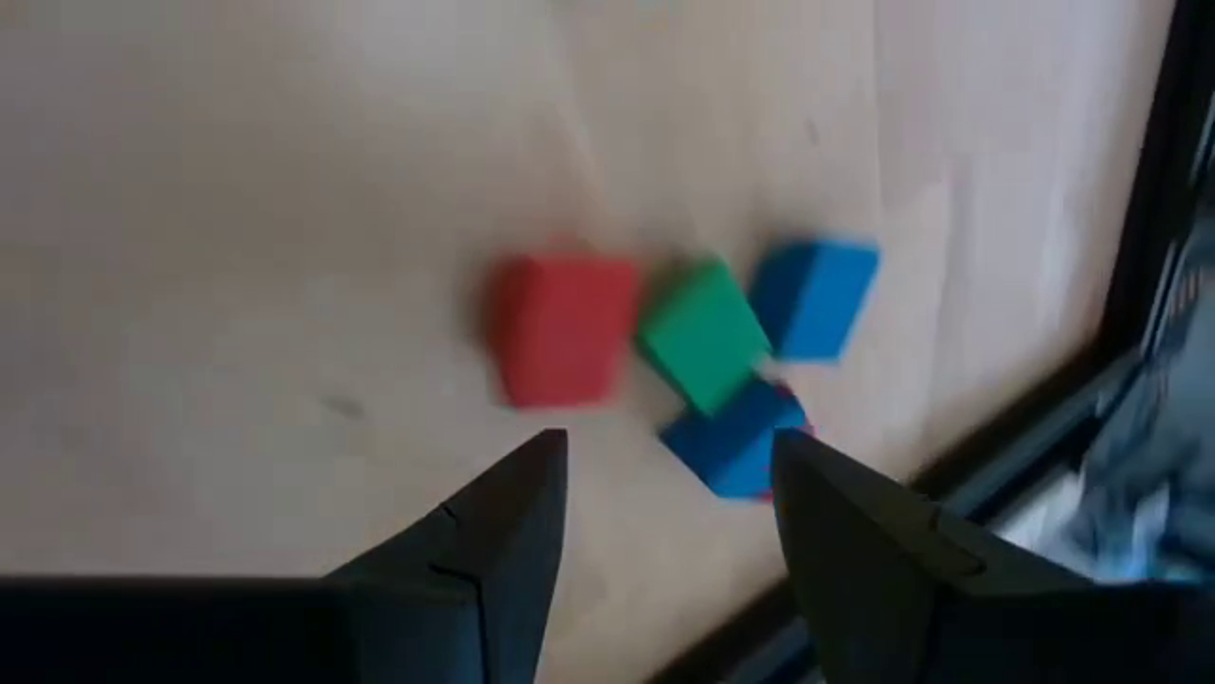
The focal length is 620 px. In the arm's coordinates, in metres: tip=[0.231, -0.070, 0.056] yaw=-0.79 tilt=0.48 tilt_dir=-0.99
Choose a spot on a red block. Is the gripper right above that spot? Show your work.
Red block: pixel (562, 301)
Going straight down, the gripper lands at: (559, 342)
Gap right in the picture ≈ 0.001 m
Gap up in the picture ≈ 0.010 m
Picture right, in the arm's axes = (cos(yaw), sin(yaw)) = (cos(-0.79), sin(-0.79)) = (0.704, -0.710)
Picture up, in the arm's axes = (-sin(yaw), cos(yaw)) = (0.710, 0.704)
Move = gap right · picture right + gap up · picture up = 0.001 · (0.704, -0.710) + 0.010 · (0.710, 0.704) = (0.008, 0.006) m
Goal = tip + move = (0.231, -0.070) + (0.008, 0.006) = (0.239, -0.064) m
Distance to move = √(0.008² + 0.006²) = 0.010 m
Lined up (within 0.02 m)? 0.010 < 0.02, so yes
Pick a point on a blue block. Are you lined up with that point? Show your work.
Blue block: pixel (718, 445)
Going straight down, the gripper lands at: (559, 342)
Gap right in the picture ≈ 0.053 m
Gap up in the picture ≈ -0.048 m
Picture right, in the arm's axes = (cos(yaw), sin(yaw)) = (cos(-0.79), sin(-0.79)) = (0.704, -0.710)
Picture up, in the arm's axes = (-sin(yaw), cos(yaw)) = (0.710, 0.704)
Move = gap right · picture right + gap up · picture up = 0.053 · (0.704, -0.710) + (-0.048) · (0.710, 0.704) = (0.003, -0.071) m
Goal = tip + move = (0.231, -0.070) + (0.003, -0.071) = (0.234, -0.141) m
Distance to move = √(0.003² + (-0.071)²) = 0.071 m
Lined up (within 0.02 m)? 0.071 ≥ 0.02, so no
